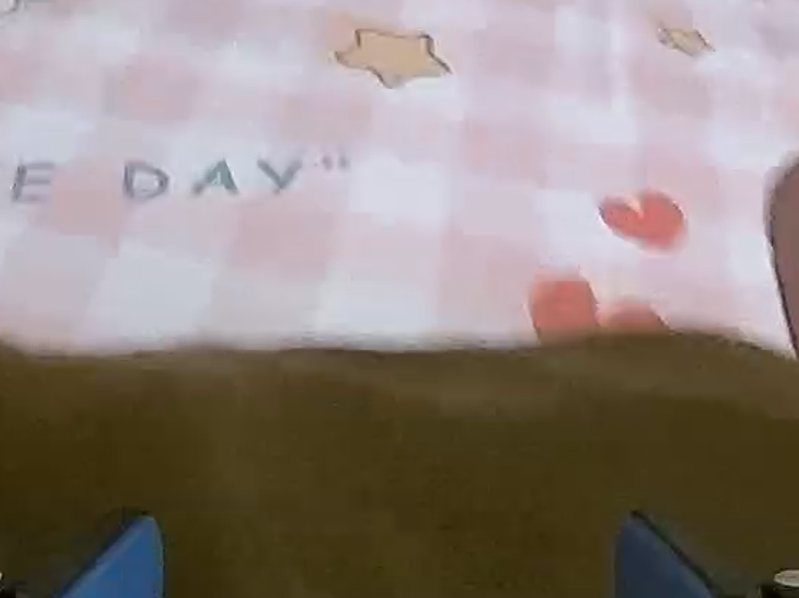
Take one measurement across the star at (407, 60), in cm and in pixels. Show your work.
Real span ≈ 3.7 cm
Edges: (335, 53), (447, 65)
Apparent span = √((447 - 335)² + (65 - 53)²) = 113 px
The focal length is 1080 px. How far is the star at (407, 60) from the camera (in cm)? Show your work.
Depth = focal length × real span / apparent span = 1080 × 3.7 / 113 = 35.4 cm
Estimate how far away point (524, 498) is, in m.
0.18
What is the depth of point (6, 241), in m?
0.26
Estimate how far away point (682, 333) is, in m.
0.22
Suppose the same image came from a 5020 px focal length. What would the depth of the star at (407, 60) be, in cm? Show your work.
Depth = focal length × real span / apparent span = 5020 × 3.7 / 113 = 164.4 cm
